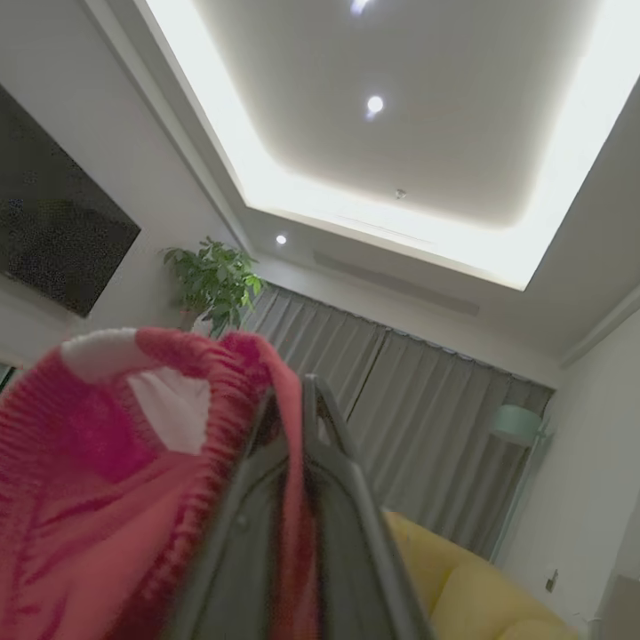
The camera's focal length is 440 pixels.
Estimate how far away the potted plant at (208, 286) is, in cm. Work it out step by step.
Physical size ≈ 60.6 cm
Endpoints: (181, 294), (255, 275)
Apparent size = √((255 - 181)² + (294 - 275)²) = 76 px
Distance from the camera = focal length × physical size / apparent size = 440 × 60.6 / 76 = 350.8 cm
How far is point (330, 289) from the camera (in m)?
4.100
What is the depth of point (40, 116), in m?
2.142
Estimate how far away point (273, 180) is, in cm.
338.1
